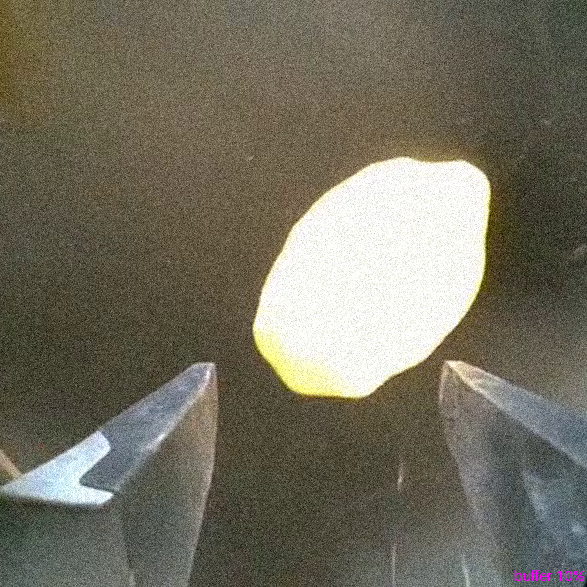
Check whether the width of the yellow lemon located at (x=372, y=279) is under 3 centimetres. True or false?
False.
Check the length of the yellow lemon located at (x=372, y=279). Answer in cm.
7.7 centimetres.
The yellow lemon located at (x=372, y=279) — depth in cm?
13.0 centimetres.
